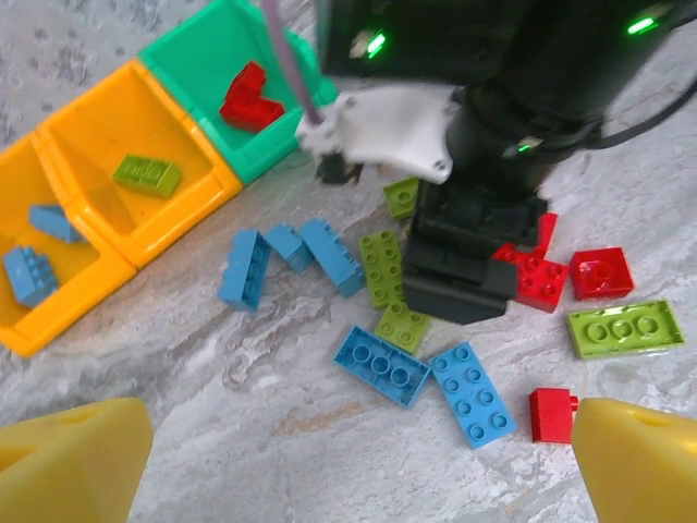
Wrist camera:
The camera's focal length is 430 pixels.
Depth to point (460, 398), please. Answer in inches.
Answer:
Around 11.2 inches
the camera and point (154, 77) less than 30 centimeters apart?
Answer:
Nope
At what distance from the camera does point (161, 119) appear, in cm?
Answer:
Around 47.0 centimeters
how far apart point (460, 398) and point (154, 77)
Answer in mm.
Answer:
Around 393 millimeters
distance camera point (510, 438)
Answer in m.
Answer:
Around 0.284 meters
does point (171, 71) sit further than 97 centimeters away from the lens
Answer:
Nope
